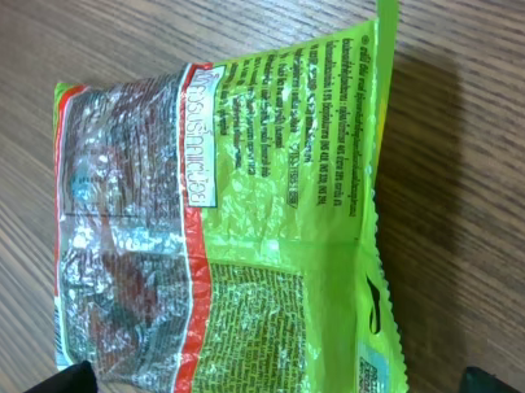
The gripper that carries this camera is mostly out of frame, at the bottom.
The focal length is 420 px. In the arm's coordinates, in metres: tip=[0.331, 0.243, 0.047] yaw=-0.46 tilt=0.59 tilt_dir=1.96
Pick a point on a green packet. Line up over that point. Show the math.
Green packet: at (223, 309)
Going straight down, the gripper lands at: (330, 341)
Offset right in the image ≈ -0.038 m
Offset up in the image ≈ 0.006 m
Image right, in the arm's axes = (cos(yaw), sin(yaw)) = (cos(-0.46), sin(-0.46)) = (0.896, -0.444)
Image up, in the arm's axes = (-sin(yaw), cos(yaw)) = (0.444, 0.896)
Move = offset right * image right + offset up * image up = -0.038 * (0.896, -0.444) + 0.006 * (0.444, 0.896) = (-0.031, 0.022) m
Target = tip + move = (0.331, 0.243) + (-0.031, 0.022) = (0.300, 0.265) m
Distance to move = sqrt((-0.031)^2 + 0.022^2) = 0.038 m
Lined up before the move (within 0.02 m)? 0.038 >= 0.02, so no
